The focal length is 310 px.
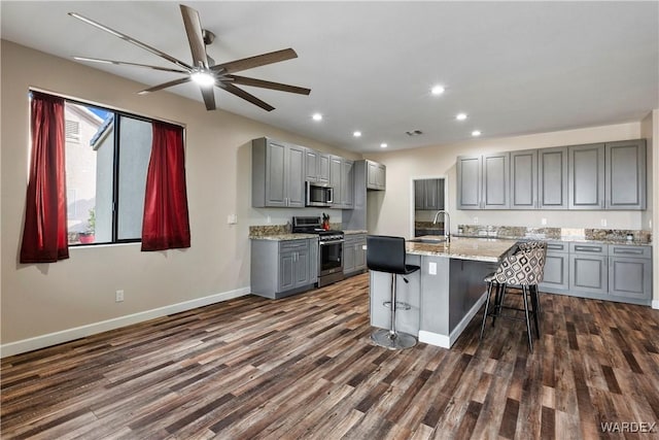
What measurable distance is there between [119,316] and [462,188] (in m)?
5.89

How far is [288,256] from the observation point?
483 centimetres

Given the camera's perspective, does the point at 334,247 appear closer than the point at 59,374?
No

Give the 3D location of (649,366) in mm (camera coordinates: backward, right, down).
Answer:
(-2699, 2755, 1260)

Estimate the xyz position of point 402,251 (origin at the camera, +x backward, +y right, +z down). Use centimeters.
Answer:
(-294, 68, 30)

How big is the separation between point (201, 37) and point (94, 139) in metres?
2.39

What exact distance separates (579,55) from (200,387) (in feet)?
14.3

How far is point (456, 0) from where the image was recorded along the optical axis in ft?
7.24

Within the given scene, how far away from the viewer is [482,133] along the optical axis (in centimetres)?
573

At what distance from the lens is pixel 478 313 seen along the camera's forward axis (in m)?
4.12

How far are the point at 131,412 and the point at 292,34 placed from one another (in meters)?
3.09

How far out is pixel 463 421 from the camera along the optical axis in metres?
2.00

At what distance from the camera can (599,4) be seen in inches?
88.0

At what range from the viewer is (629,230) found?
5.05m

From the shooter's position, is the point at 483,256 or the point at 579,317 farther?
the point at 579,317

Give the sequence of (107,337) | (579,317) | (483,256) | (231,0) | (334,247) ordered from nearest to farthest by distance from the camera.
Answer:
1. (231,0)
2. (483,256)
3. (107,337)
4. (579,317)
5. (334,247)

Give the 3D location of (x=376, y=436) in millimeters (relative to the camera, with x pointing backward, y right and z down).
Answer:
(-1871, 280, 1291)

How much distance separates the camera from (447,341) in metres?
3.05

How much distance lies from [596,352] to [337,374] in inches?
98.3

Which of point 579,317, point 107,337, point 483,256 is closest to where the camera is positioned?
point 483,256

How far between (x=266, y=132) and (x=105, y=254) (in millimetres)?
3022

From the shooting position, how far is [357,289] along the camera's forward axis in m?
5.37

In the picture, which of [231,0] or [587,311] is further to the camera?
[587,311]
